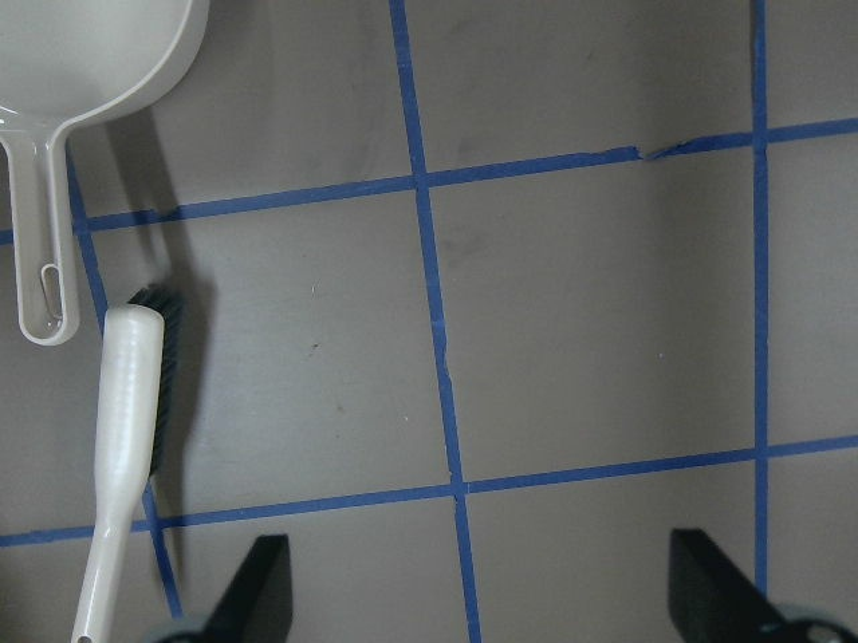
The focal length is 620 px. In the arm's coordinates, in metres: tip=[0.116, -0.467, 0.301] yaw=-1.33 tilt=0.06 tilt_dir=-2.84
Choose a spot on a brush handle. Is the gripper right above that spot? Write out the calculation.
Brush handle: at (129, 382)
Where the gripper would land: (449, 336)
Error right in the picture: about -0.212 m
Error up in the picture: about -0.016 m
Picture right, in the arm's axes = (cos(yaw), sin(yaw)) = (cos(-1.33), sin(-1.33)) = (0.238, -0.971)
Picture up, in the arm's axes = (-sin(yaw), cos(yaw)) = (0.971, 0.238)
Move = error right * picture right + error up * picture up = -0.212 * (0.238, -0.971) + (-0.016) * (0.971, 0.238) = (-0.066, 0.202) m
Goal = tip + move = (0.116, -0.467) + (-0.066, 0.202) = (0.050, -0.265) m
Distance to move = sqrt((-0.066)^2 + 0.202^2) = 0.213 m
Lined up (within 0.02 m)? 0.213 >= 0.02, so no
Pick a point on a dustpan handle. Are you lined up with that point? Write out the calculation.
Dustpan handle: at (48, 315)
Where the gripper would land: (449, 336)
Error right in the picture: about -0.242 m
Error up in the picture: about 0.034 m
Picture right, in the arm's axes = (cos(yaw), sin(yaw)) = (cos(-1.33), sin(-1.33)) = (0.238, -0.971)
Picture up, in the arm's axes = (-sin(yaw), cos(yaw)) = (0.971, 0.238)
Move = error right * picture right + error up * picture up = -0.242 * (0.238, -0.971) + 0.034 * (0.971, 0.238) = (-0.025, 0.243) m
Goal = tip + move = (0.116, -0.467) + (-0.025, 0.243) = (0.091, -0.224) m
Distance to move = sqrt((-0.025)^2 + 0.243^2) = 0.244 m
Lined up (within 0.02 m)? 0.244 >= 0.02, so no
